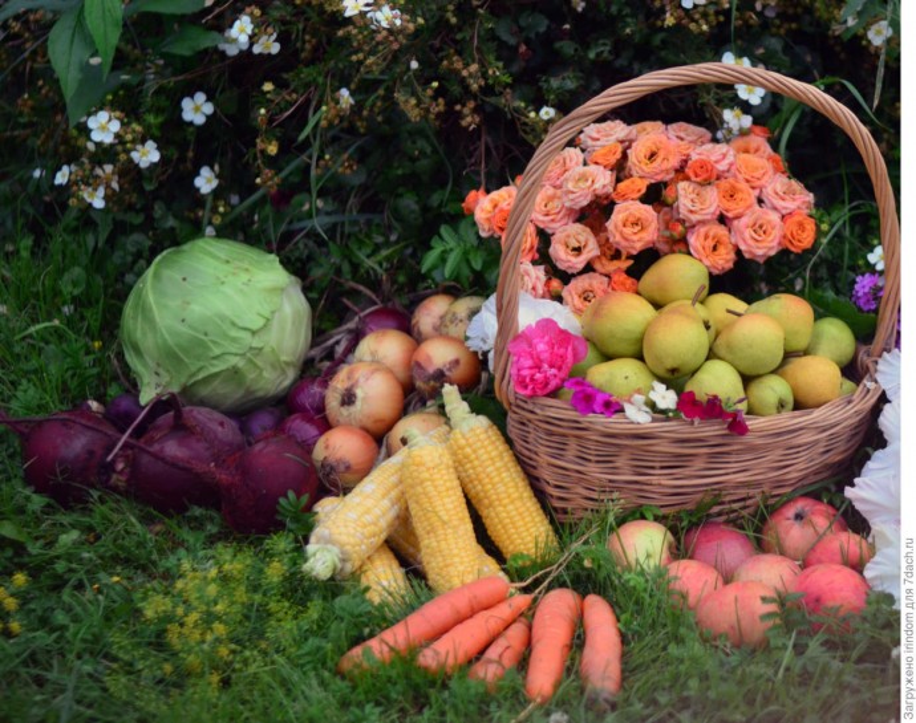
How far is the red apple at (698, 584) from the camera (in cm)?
244.5
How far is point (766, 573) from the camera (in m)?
2.46
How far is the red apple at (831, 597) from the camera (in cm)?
234.4
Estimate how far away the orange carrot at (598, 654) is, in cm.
224.0
